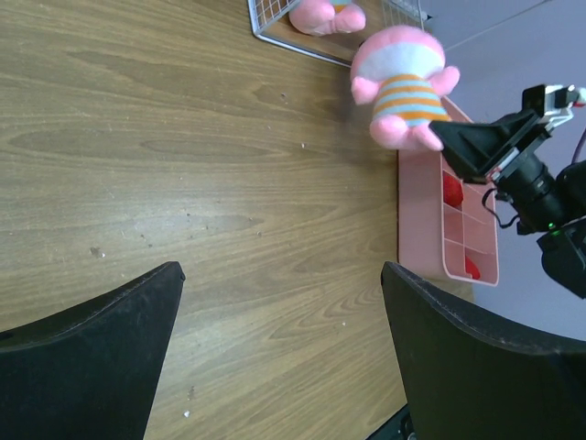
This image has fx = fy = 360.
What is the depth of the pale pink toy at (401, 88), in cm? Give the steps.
Real span ~ 15.6 cm
Endpoints: (387, 147), (416, 27)
Span in pixels = sqrt((416 - 387)**2 + (147 - 27)**2) = 123 px
Depth = focal length * real span / span in pixels = 360 * 15.6 / 123 = 45.7 cm
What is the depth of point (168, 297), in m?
0.135
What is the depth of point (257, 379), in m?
0.380
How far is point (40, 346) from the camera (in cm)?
6.9
